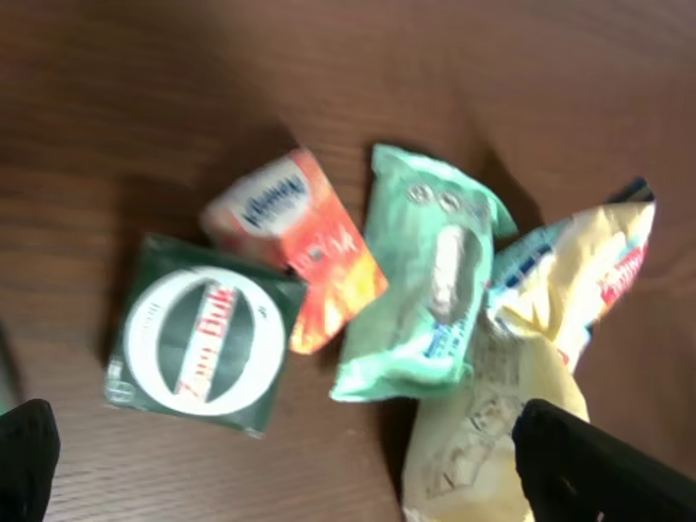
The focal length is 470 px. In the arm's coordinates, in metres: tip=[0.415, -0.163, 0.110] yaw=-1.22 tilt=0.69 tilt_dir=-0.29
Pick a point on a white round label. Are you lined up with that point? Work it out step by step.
White round label: at (200, 337)
Where the gripper would land if lowered straight down: (179, 373)
Gap right in the image: about 0.006 m
Gap up in the image: about 0.014 m
Image right, in the arm's axes = (cos(yaw), sin(yaw)) = (cos(-1.22), sin(-1.22)) = (0.344, -0.939)
Image up, in the arm's axes = (-sin(yaw), cos(yaw)) = (0.939, 0.344)
Move = gap right * image right + gap up * image up = 0.006 * (0.344, -0.939) + 0.014 * (0.939, 0.344) = (0.015, -0.001) m
Target = tip + move = (0.415, -0.163) + (0.015, -0.001) = (0.430, -0.164) m
Distance to move = sqrt(0.015^2 + (-0.001)^2) = 0.015 m
Lined up (within 0.02 m)? 0.015 < 0.02, so yes
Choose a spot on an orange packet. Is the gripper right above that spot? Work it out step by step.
Orange packet: at (300, 238)
Where the gripper would land if lowered straight down: (179, 373)
Gap right in the image: about 0.049 m
Gap up in the image: about 0.051 m
Image right, in the arm's axes = (cos(yaw), sin(yaw)) = (cos(-1.22), sin(-1.22)) = (0.344, -0.939)
Image up, in the arm's axes = (-sin(yaw), cos(yaw)) = (0.939, 0.344)
Move = gap right * image right + gap up * image up = 0.049 * (0.344, -0.939) + 0.051 * (0.939, 0.344) = (0.065, -0.028) m
Target = tip + move = (0.415, -0.163) + (0.065, -0.028) = (0.480, -0.191) m
Distance to move = sqrt(0.065^2 + (-0.028)^2) = 0.071 m
Lined up (within 0.02 m)? 0.071 >= 0.02, so no
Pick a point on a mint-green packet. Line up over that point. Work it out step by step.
Mint-green packet: at (424, 276)
Where the gripper would land if lowered straight down: (179, 373)
Gap right in the image: about 0.106 m
Gap up in the image: about 0.038 m
Image right, in the arm's axes = (cos(yaw), sin(yaw)) = (cos(-1.22), sin(-1.22)) = (0.344, -0.939)
Image up, in the arm's axes = (-sin(yaw), cos(yaw)) = (0.939, 0.344)
Move = gap right * image right + gap up * image up = 0.106 * (0.344, -0.939) + 0.038 * (0.939, 0.344) = (0.072, -0.086) m
Target = tip + move = (0.415, -0.163) + (0.072, -0.086) = (0.487, -0.249) m
Distance to move = sqrt(0.072^2 + (-0.086)^2) = 0.112 m
Lined up to begin with (within 0.02 m)? 0.112 >= 0.02, so no
